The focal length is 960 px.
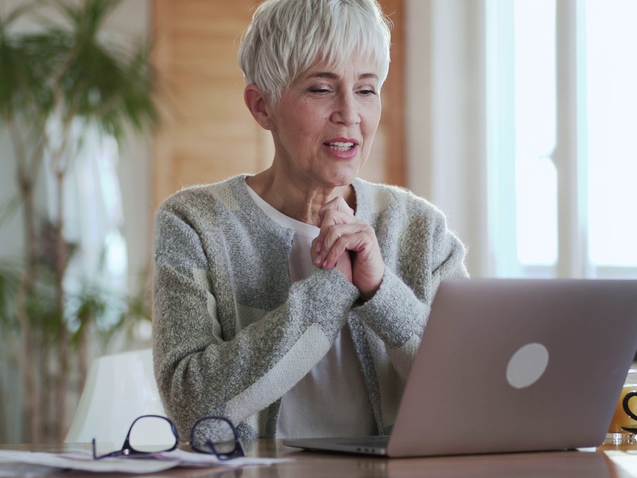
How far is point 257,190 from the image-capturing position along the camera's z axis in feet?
5.72

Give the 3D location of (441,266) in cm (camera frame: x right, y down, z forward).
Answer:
(21, 5, 168)

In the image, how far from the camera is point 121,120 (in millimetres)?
4034

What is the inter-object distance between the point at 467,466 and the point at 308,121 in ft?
2.35

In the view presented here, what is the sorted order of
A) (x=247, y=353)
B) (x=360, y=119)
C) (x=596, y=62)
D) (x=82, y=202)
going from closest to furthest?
1. (x=247, y=353)
2. (x=360, y=119)
3. (x=596, y=62)
4. (x=82, y=202)

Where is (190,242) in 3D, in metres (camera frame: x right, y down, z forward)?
(-0.21, 0.01, 1.58)

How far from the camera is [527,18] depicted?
11.1ft

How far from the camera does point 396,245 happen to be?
1.68m

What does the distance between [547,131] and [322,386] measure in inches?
76.3

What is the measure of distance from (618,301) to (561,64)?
2116mm

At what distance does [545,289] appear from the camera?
110cm

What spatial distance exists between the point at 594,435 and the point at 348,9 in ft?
2.55

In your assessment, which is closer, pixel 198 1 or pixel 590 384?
pixel 590 384

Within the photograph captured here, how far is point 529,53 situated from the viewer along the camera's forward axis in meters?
3.35

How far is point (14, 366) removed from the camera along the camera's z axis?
13.4 ft

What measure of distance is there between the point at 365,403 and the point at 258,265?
29 centimetres

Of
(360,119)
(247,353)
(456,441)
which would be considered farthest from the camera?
(360,119)

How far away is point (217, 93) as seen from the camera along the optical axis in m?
4.14

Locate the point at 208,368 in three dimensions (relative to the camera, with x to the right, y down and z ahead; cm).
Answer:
(-16, 18, 136)

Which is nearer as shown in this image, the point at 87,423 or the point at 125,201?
the point at 87,423

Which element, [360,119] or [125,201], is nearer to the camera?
[360,119]

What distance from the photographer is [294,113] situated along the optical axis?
161cm

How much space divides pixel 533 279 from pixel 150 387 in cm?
95
